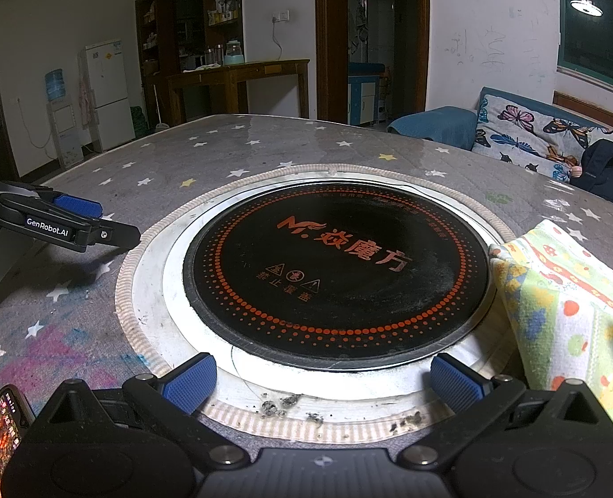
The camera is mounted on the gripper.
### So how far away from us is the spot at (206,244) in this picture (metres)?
0.235

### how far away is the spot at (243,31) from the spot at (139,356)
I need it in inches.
128.1

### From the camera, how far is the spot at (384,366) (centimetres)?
14.0

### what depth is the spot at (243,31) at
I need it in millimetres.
2573

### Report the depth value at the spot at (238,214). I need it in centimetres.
26.8

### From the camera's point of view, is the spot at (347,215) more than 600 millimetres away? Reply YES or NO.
NO

